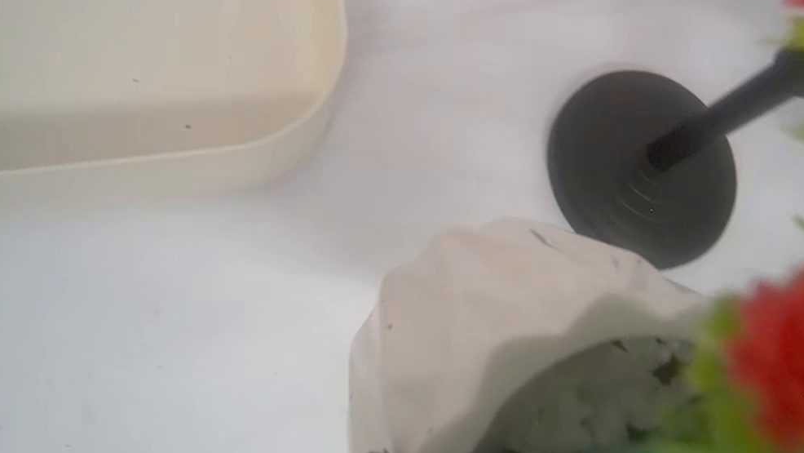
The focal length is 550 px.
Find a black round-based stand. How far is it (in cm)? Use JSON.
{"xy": [658, 211], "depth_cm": 30.3}
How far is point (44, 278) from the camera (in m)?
0.256
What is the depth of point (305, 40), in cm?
30.9
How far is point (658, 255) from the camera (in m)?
0.298
